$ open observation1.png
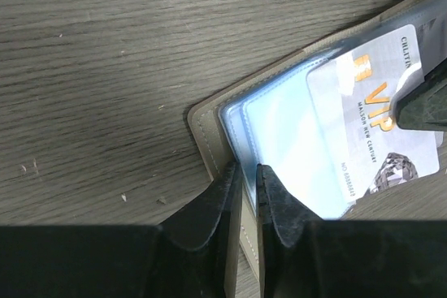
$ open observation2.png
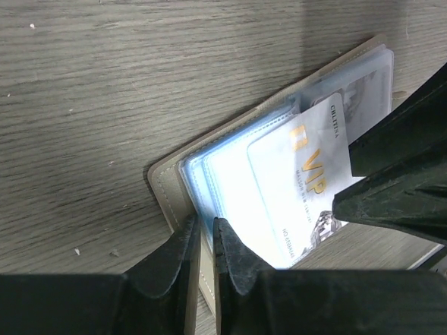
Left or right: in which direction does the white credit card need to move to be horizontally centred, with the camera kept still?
left
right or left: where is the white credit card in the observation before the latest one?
right
